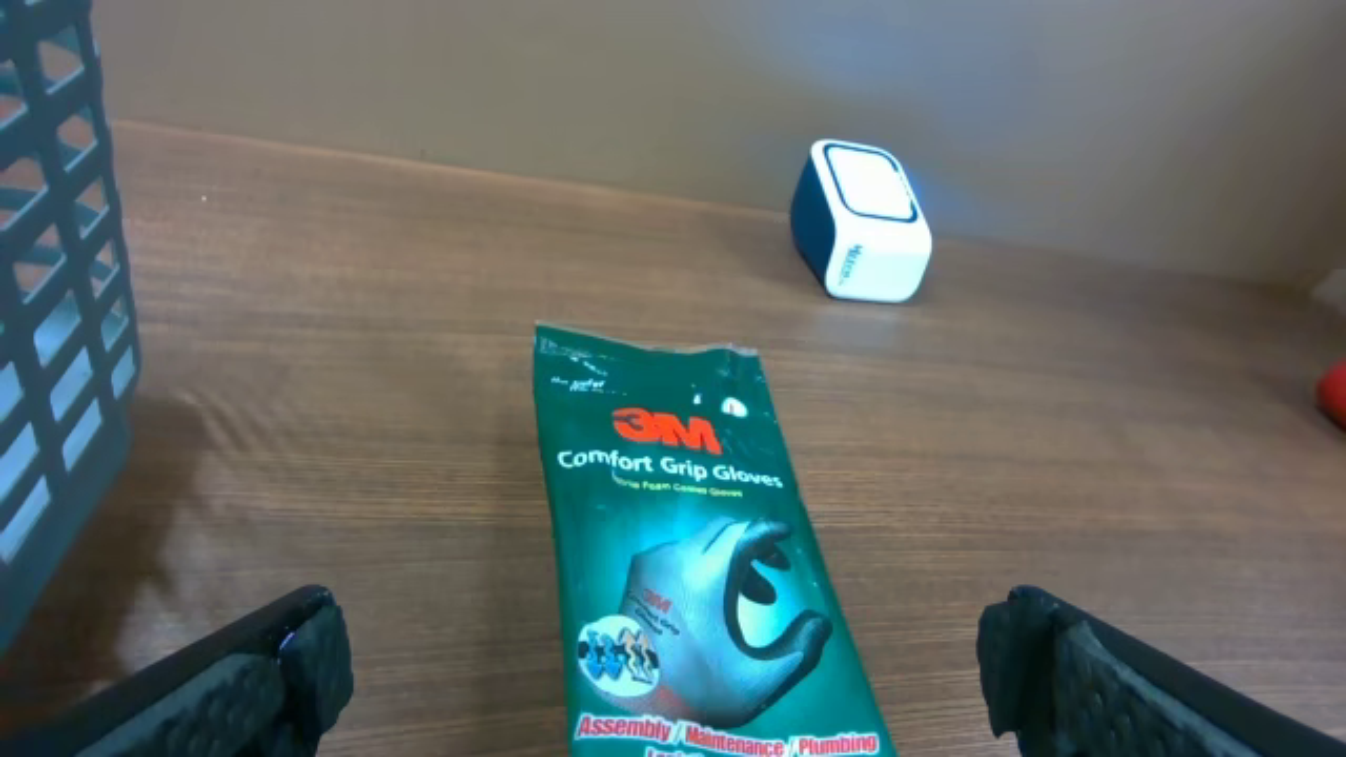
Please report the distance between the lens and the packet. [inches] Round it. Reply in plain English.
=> The packet is at a depth of 10 inches.
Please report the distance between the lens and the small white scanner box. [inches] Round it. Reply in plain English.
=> The small white scanner box is at a depth of 21 inches.
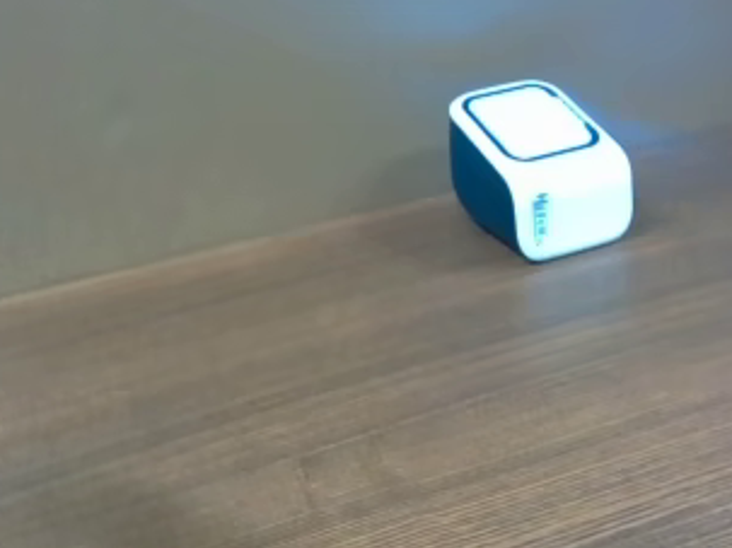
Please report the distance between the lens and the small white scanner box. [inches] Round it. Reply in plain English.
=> The small white scanner box is at a depth of 20 inches.
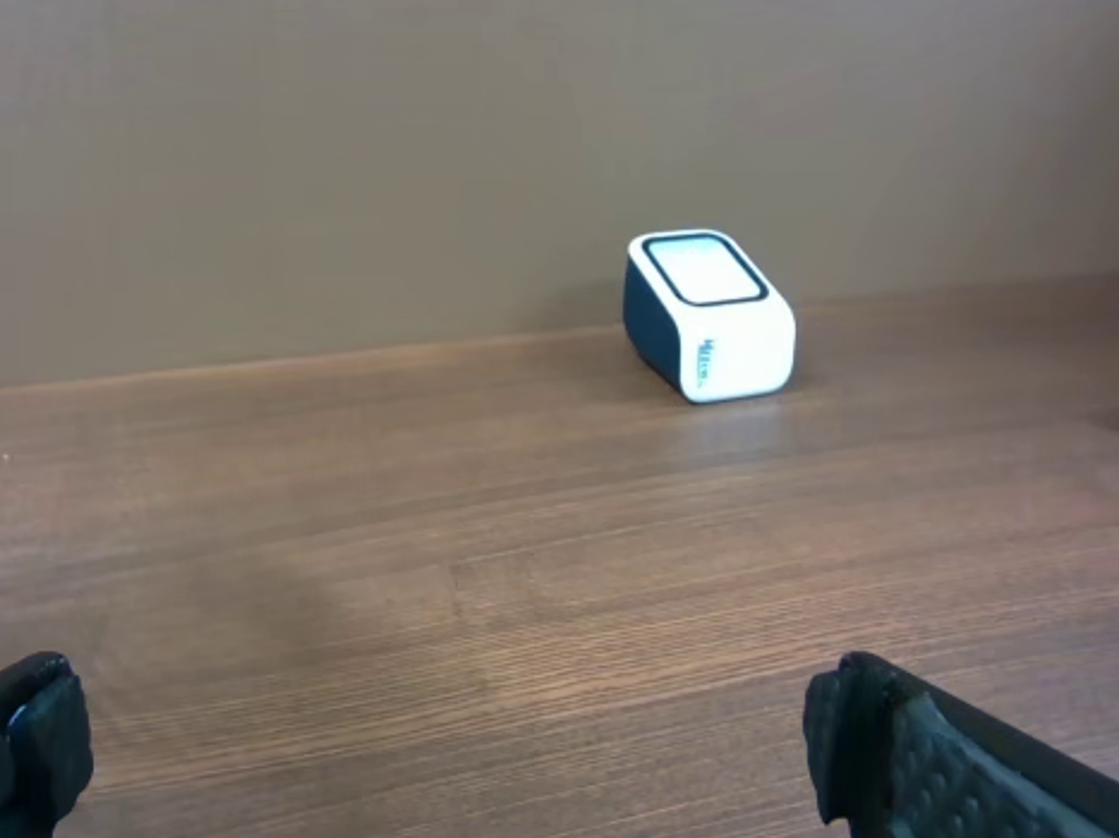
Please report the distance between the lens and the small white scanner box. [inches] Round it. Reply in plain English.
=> The small white scanner box is at a depth of 20 inches.
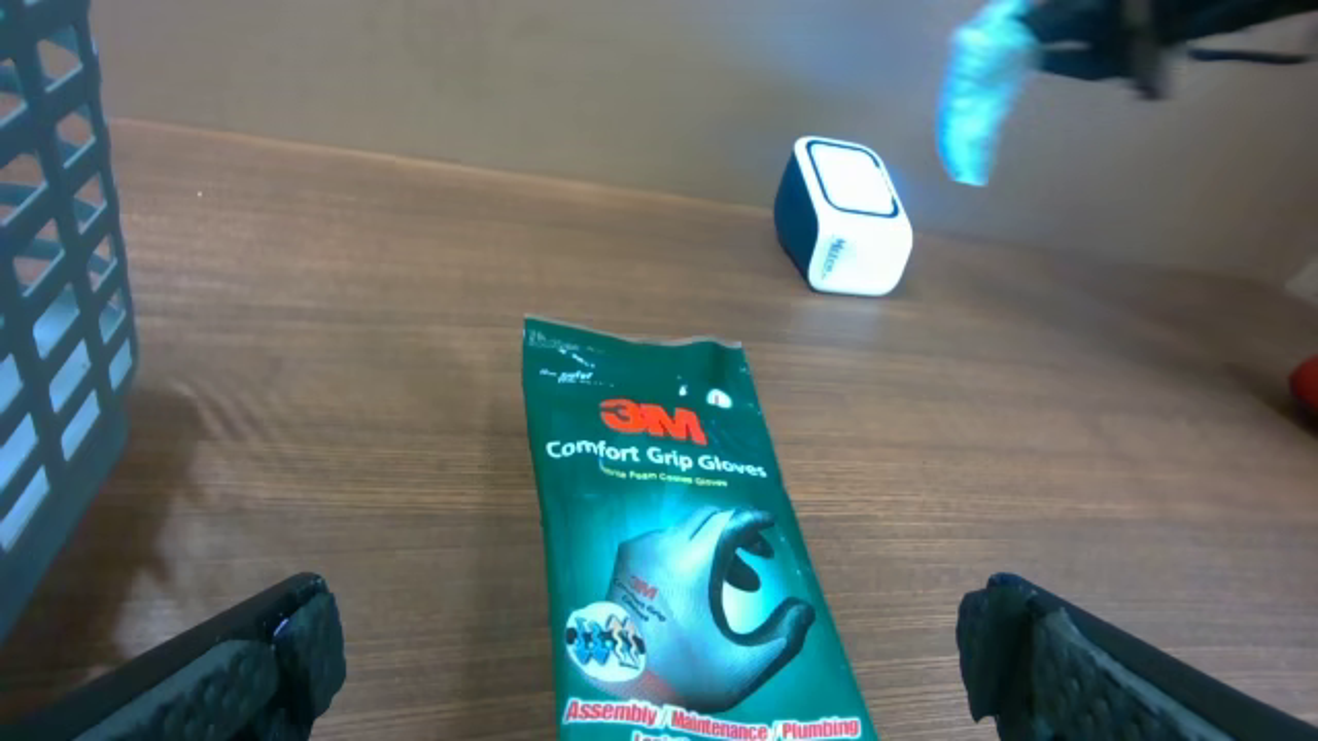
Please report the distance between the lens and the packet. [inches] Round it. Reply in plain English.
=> The packet is at a depth of 10 inches.
